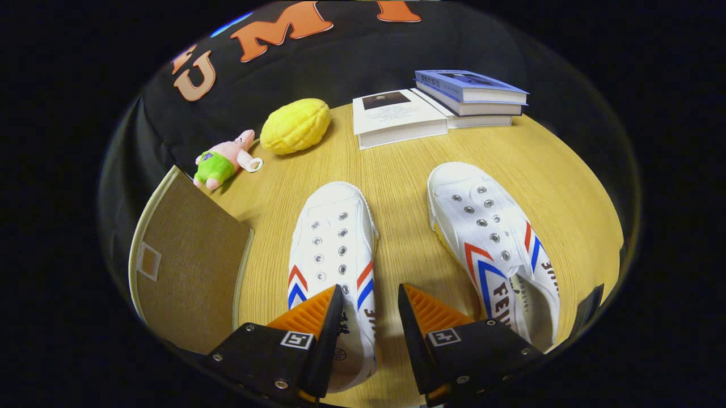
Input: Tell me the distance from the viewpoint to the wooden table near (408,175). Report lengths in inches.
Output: 9.6 in.
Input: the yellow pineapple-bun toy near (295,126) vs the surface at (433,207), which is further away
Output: The yellow pineapple-bun toy near (295,126).
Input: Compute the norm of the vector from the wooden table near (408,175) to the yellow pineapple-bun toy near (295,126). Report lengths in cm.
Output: 23.7 cm.
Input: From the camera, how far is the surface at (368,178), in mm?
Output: 262 mm.
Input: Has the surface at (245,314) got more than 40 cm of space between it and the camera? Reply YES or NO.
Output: NO.
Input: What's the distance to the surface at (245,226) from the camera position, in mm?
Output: 238 mm.
